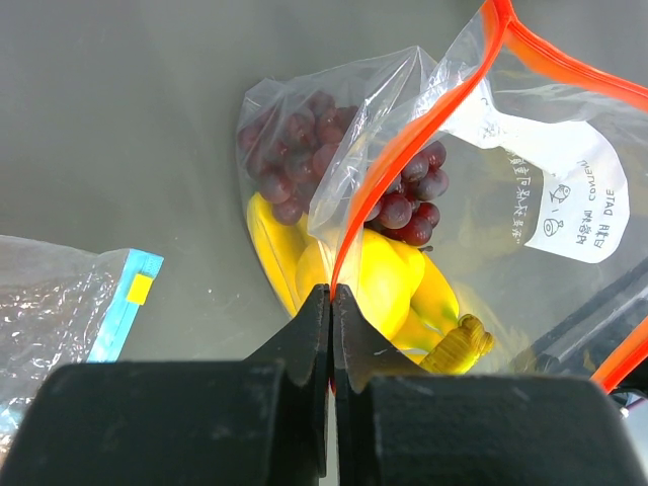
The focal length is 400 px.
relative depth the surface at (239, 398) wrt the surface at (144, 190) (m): -0.233
